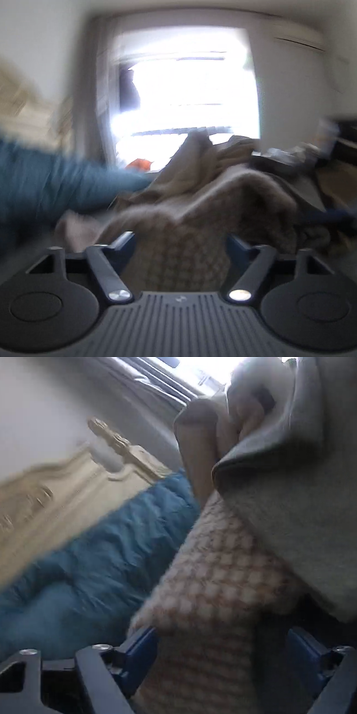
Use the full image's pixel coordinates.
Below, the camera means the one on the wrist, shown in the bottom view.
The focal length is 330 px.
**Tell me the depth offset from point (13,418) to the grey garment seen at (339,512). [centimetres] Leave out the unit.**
-153

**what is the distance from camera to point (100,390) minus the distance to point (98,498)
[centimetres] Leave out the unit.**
59

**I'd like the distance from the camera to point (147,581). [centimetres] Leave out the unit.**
79

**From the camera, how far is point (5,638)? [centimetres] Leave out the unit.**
79

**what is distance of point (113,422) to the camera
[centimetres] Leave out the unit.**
206

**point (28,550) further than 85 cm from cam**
Yep

